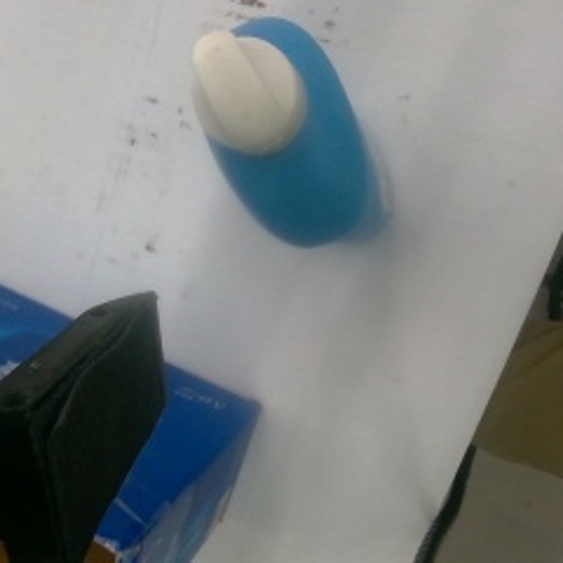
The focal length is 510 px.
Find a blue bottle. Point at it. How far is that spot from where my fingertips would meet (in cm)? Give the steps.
Where the fingertips would meet: pixel (370, 315), depth: about 11.4 cm
Blue bottle: pixel (273, 104), depth: about 14.8 cm
Ahead = object depth - fingertip depth = 14.8 - 11.4 = 3.4 cm
Right of the fingertips: about -2.5 cm
Down from the fingertips: about -5.9 cm
Total distance = sqrt(ahead^2 + right^2 + down^2) = sqrt(3.4^2 + (-2.5)^2 + (-5.9)^2) = 7.3 cm
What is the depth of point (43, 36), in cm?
36.6
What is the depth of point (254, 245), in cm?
35.4
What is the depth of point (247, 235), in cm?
35.4
